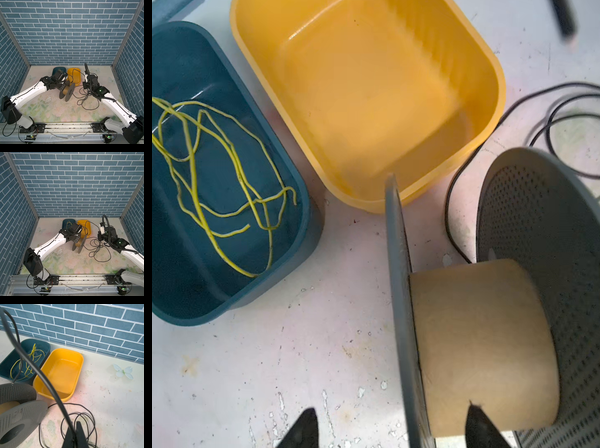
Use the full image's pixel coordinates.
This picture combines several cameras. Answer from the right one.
How far does the TCP still need to travel forward to reach the level of the gray spool @ column 484, row 344 in mm? No need to be exact. Answer in a sentence.
Answer:
Measured along the approach axis, the fingertips are short of the gray spool @ column 484, row 344 by 34 mm.
Is the gray spool @ column 484, row 344 left or right of the robot hand? Answer in a sentence.
Answer:
From the hand's current position, the gray spool @ column 484, row 344 is to the right.
